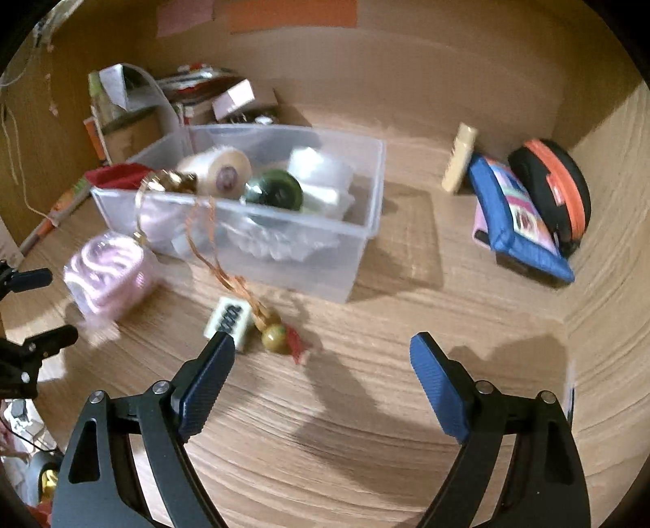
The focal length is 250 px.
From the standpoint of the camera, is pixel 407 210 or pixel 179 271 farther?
pixel 407 210

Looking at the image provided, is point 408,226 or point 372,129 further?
point 372,129

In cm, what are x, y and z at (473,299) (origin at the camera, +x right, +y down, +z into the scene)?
(13.5, 2.7, 19.2)

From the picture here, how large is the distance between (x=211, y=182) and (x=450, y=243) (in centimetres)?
24.5

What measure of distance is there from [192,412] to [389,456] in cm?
11.5

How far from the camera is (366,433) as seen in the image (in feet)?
0.40

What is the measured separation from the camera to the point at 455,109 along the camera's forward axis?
26.1 centimetres

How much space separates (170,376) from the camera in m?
0.14

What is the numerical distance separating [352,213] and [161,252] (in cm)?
19.8

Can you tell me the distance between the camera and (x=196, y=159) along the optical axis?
8.21 inches

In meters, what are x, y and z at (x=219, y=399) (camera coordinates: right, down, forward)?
(-0.062, 0.081, 0.131)

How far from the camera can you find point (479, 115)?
0.25 metres

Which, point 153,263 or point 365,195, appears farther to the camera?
point 365,195

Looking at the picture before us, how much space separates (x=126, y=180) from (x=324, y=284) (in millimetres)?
184

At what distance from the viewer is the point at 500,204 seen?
196 millimetres

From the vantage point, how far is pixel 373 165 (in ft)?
0.81

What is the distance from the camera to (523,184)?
8.71 inches

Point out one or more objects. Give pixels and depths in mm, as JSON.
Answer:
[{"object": "mahjong-tile charm", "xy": [230, 317], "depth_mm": 154}]
